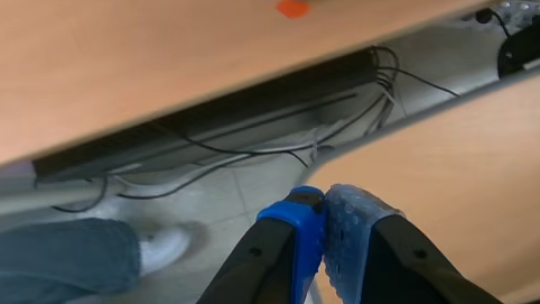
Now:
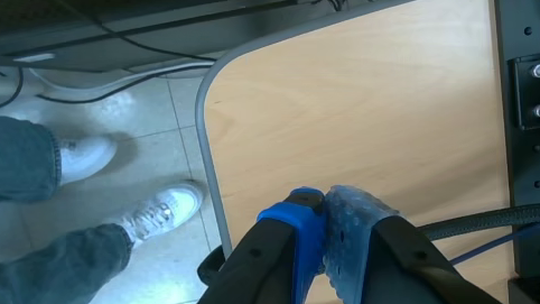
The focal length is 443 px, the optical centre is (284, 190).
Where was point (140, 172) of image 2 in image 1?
[212, 257]
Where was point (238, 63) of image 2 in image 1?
[323, 169]
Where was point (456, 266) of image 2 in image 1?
out of view
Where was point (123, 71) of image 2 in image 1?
[193, 165]
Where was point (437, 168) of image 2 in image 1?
[523, 248]
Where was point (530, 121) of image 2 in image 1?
out of view
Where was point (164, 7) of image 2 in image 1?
[240, 117]
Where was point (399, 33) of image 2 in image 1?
[468, 127]
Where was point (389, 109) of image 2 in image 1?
[468, 196]
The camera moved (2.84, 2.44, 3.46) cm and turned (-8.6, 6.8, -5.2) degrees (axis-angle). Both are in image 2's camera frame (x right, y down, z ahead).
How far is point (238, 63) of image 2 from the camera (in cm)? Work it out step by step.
Match in image 1: (323, 169)
Lens distortion: small
Without the rotation = (323, 169) rotated by (8.6, -6.8, 5.2) degrees = (275, 103)
Parallax in y = 103 - 63 = 40 px
Pixels from centre = 103 - 190 = -87 px
Depth = (focal length · move down - pixels from centre · move ahead) / parallax = (443 · 2.44 - (-87) · 3.46) / 40 = (1080.92 - (-301.02)) / 40 = 1381.94 / 40 = 34.5 cm
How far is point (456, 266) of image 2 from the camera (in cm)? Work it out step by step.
Match in image 1: out of view, so can't triangulate
Estimated depth ≈ 37.0 cm
